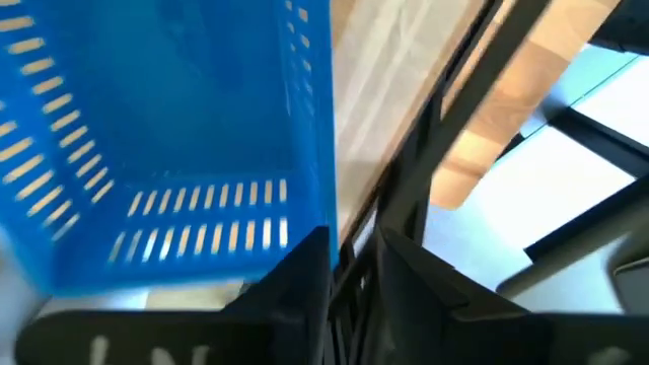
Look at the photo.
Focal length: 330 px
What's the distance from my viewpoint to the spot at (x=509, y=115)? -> 0.329 metres
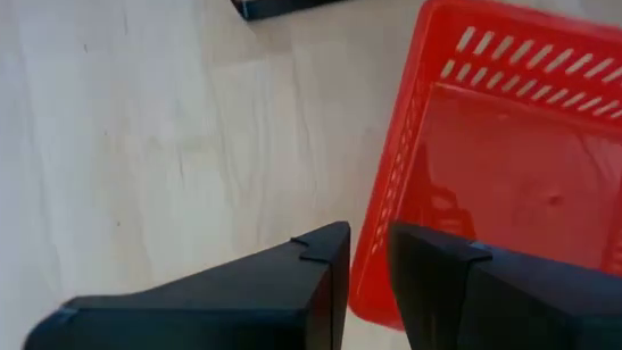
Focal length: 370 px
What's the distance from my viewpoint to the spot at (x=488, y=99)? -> 0.172 metres
